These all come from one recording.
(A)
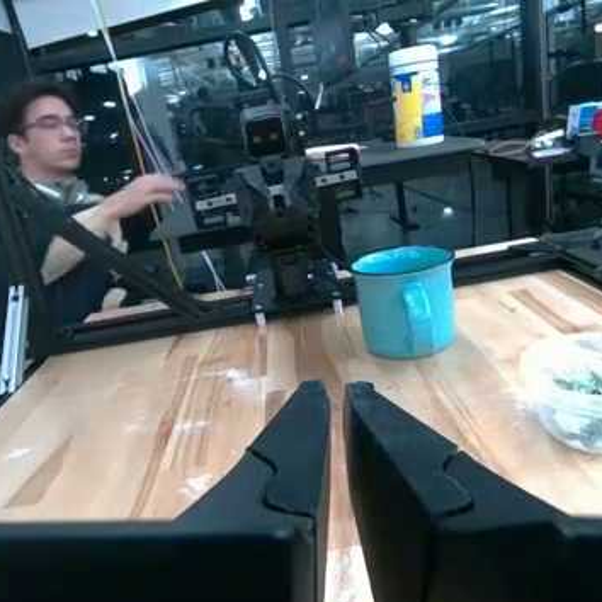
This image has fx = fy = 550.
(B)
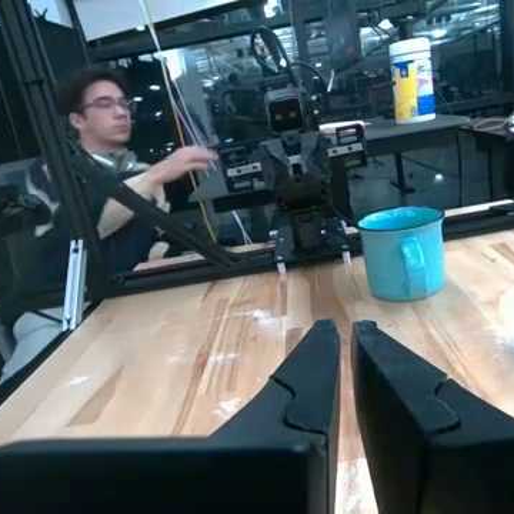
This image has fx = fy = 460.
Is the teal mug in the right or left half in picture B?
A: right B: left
A

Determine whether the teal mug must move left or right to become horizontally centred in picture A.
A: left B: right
A

